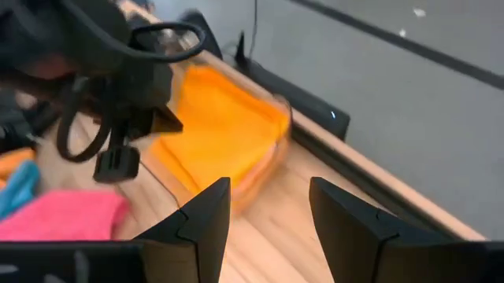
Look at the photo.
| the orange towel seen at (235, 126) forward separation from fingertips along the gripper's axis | 11.2 in |
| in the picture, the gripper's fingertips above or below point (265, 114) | below |
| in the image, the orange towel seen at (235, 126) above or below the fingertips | above |
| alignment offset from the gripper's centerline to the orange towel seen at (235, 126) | 1.5 in left / 2.3 in down |
